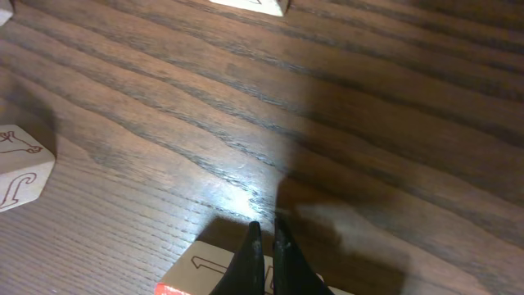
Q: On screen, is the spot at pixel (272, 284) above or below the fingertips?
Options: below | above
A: below
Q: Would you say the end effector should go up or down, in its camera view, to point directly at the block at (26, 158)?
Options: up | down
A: up
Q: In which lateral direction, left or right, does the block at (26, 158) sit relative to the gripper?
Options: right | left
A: left
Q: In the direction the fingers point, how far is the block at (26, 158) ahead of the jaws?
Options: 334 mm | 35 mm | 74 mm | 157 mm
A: 35 mm
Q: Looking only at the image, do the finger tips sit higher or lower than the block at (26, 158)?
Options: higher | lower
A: lower
